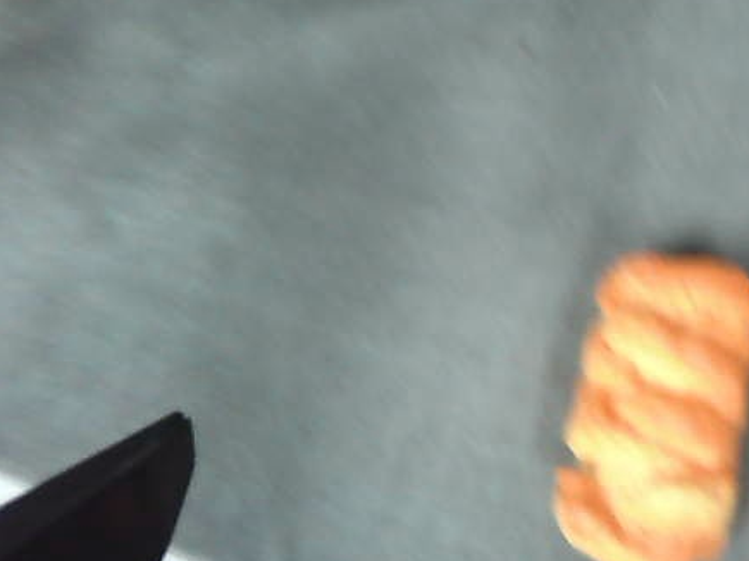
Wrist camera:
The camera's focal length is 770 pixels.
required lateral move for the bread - right
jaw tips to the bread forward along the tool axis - 11.8 cm
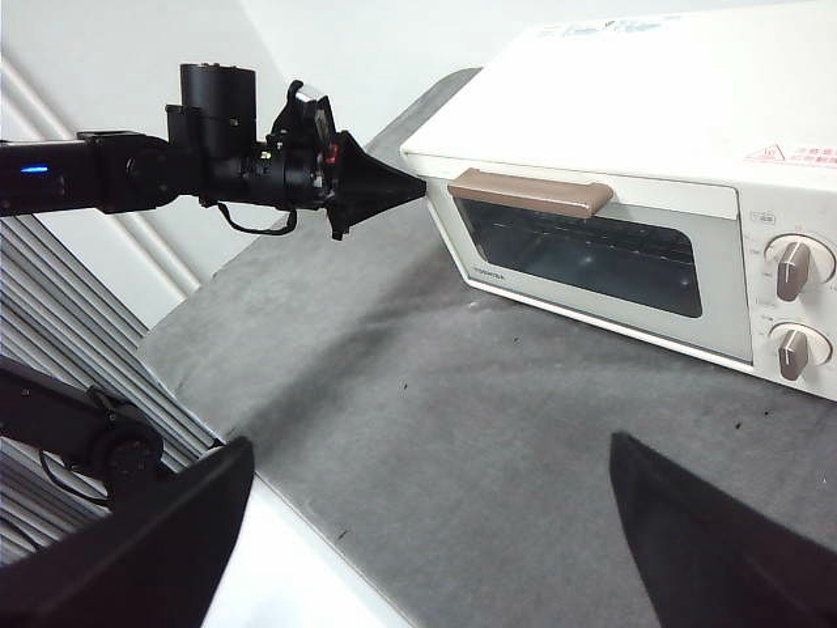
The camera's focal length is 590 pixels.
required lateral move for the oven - right
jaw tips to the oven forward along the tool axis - 28.5 cm
